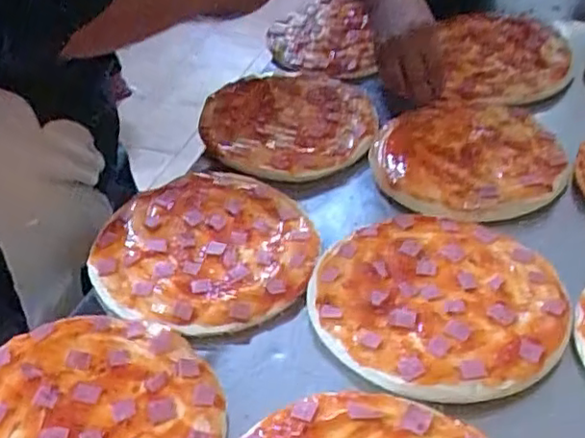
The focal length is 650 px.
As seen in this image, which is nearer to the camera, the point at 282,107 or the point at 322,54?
the point at 282,107

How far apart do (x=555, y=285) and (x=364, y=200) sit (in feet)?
0.674

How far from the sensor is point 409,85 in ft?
2.420

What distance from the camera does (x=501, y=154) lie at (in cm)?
70.3

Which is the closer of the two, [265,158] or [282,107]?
[265,158]

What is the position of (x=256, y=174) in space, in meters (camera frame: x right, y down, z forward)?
(-0.039, -0.048, 0.698)

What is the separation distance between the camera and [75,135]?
633 mm

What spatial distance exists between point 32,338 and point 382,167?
1.268 feet

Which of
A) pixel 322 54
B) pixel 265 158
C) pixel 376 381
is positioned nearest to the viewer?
pixel 376 381

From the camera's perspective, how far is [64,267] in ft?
2.116

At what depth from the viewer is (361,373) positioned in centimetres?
49.2

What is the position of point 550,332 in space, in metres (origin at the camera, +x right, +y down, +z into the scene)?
(0.197, 0.087, 0.508)

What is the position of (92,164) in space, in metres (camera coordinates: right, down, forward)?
(-0.208, -0.057, 0.670)

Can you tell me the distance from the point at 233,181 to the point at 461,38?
0.442m

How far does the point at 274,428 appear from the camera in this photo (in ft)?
1.447

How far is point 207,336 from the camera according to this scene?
53.2 cm

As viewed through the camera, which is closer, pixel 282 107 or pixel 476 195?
pixel 476 195

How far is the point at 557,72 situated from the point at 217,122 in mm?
432

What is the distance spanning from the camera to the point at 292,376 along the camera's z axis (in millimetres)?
508

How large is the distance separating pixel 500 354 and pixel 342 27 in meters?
0.680

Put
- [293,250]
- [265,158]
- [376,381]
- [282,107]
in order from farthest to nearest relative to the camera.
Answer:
1. [282,107]
2. [265,158]
3. [293,250]
4. [376,381]

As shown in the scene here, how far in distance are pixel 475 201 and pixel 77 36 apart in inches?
15.72

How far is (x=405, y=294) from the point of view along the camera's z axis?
54.7cm
